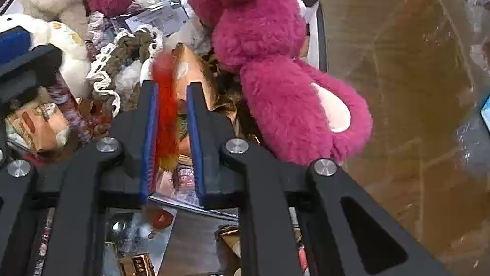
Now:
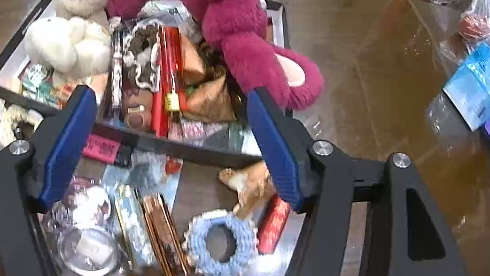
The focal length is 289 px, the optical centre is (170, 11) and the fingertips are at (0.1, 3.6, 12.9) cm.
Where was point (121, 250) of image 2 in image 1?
out of view
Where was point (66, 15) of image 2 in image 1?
[32, 11]
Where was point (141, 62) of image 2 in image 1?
[126, 83]
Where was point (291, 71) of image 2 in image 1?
[332, 112]
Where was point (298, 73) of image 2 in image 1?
[342, 113]
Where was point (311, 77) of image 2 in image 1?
[358, 119]
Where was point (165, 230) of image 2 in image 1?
out of view
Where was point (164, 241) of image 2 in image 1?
out of view
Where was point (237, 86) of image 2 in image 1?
[257, 129]
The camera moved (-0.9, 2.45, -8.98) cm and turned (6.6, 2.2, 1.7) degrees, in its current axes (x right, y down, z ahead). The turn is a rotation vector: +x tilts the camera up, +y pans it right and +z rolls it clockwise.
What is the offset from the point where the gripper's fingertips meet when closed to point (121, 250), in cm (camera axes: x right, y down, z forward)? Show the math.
In image 1: out of view, so can't triangulate
Depth by eye: about 17.7 cm
Right of the camera: about -4.0 cm
Down from the camera: about 19.9 cm
Offset = (right, down, depth) - fingertips = (-4.0, 19.9, 17.7) - (0.1, 3.6, 12.9) = (-4.1, 16.3, 4.8) cm
Between the fingers? no
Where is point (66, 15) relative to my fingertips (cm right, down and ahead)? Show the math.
In image 1: (32, 11)
Lens distortion: too large to triangulate
Depth by eye: about 31.1 cm
Right of the camera: about -11.8 cm
Down from the camera: about 0.5 cm
Offset = (right, down, depth) - fingertips = (-11.8, 0.5, 31.1) - (0.1, 3.6, 12.9) = (-11.9, -3.1, 18.2) cm
Between the fingers? no
